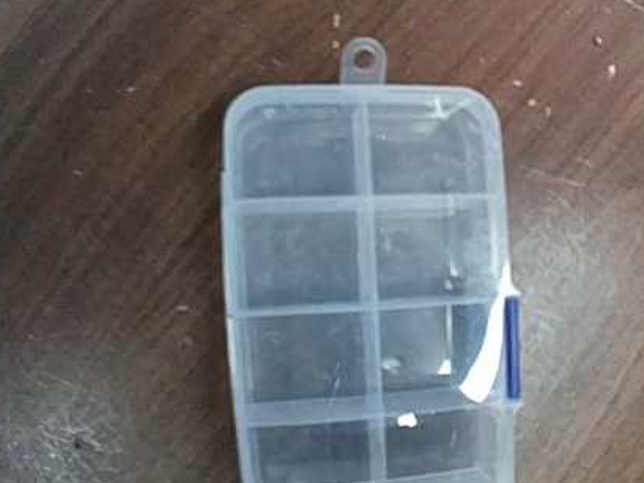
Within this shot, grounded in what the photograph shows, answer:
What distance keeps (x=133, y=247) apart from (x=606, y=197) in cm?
13.6

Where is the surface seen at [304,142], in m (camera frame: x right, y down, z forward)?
(-0.005, -0.026, 0.137)

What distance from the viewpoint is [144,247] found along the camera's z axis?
0.134 m

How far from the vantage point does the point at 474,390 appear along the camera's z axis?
0.447ft

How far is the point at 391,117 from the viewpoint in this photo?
13.3 centimetres

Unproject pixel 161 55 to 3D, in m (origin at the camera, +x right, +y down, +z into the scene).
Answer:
(-0.045, -0.051, 0.137)

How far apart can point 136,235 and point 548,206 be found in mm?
114

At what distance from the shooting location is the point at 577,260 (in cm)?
14.1

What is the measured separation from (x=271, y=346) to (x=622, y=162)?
118 millimetres

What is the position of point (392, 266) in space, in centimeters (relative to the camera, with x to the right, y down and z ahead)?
(1.8, 0.7, 13.7)

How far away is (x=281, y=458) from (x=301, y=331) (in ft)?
0.114

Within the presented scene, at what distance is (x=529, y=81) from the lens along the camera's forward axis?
0.144 meters

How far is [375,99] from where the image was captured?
4.97 inches

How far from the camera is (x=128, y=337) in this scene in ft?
0.434

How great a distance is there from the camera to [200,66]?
138 millimetres

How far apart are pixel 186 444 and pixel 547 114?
13.8 centimetres

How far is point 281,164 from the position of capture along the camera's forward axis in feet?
0.449
